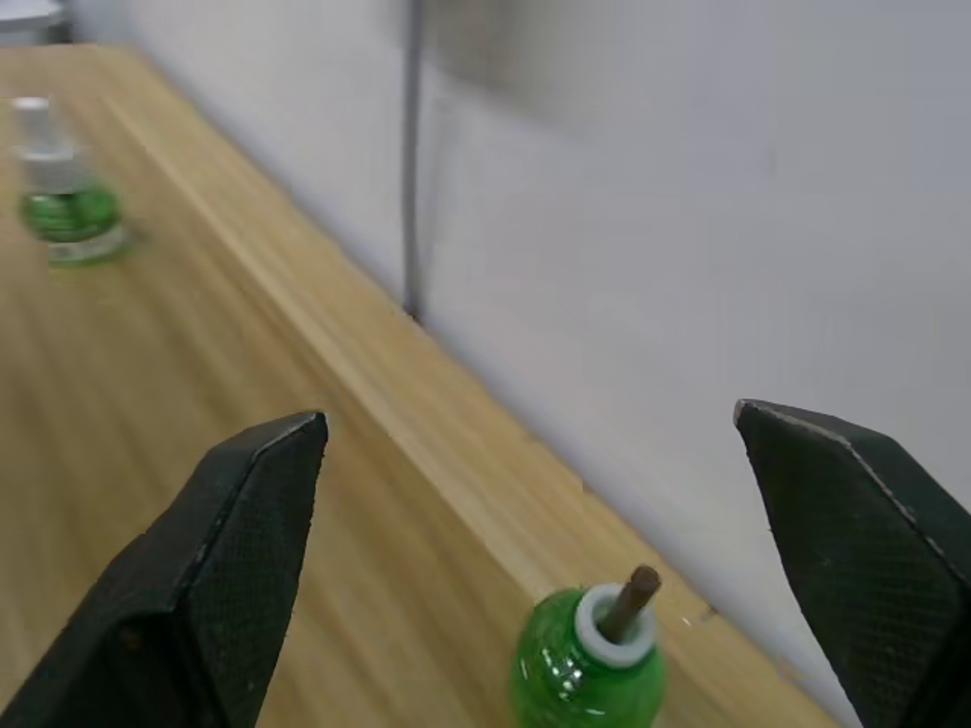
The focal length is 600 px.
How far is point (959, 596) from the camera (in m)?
0.058
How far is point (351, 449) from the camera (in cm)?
25.9
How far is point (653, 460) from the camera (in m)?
0.250
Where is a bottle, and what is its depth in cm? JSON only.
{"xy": [587, 666], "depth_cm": 15.5}
